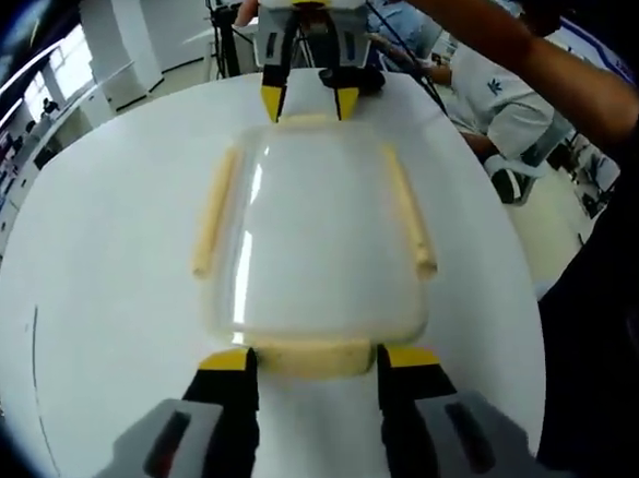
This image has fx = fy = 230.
Pick the nearer of the spot at pixel column 182, row 142 and the spot at pixel column 484, row 282.
Answer: spot at pixel column 484, row 282
distance camera the spot at pixel column 363, row 110
Use cm. Just the number.
Answer: 24.6
How much distance lies between the spot at pixel column 182, row 142 and the spot at pixel column 484, row 282, point to point? Use cm. Just the number.
Answer: 33.8
How far back from the lens is the spot at pixel column 339, row 360? Use cm. Just the number.
Answer: 11.7
Now determine: the spot at pixel column 470, row 189 or the spot at pixel column 359, row 255, which is farther from the camera?
Answer: spot at pixel column 470, row 189
